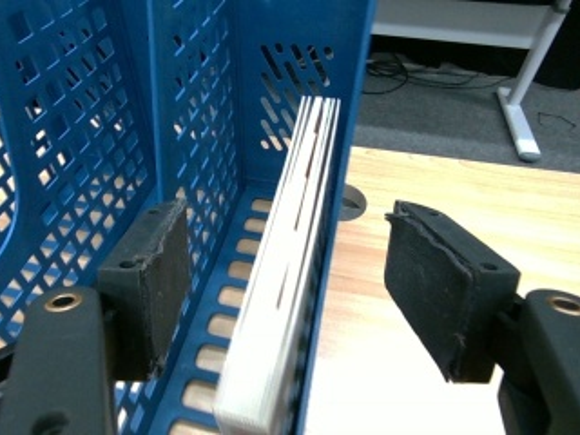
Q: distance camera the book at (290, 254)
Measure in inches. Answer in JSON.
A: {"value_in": 5.6}
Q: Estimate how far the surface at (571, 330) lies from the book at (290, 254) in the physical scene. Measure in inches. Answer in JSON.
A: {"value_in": 3.5}
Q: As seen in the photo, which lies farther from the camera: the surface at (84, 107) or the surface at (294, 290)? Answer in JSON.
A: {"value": "surface at (84, 107)"}
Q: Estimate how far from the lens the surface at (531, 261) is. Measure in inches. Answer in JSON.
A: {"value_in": 12.4}
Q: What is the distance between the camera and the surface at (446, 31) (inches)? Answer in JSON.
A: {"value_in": 60.2}
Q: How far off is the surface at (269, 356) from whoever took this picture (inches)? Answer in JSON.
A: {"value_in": 4.6}
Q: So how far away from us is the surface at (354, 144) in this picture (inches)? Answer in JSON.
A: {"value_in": 56.9}
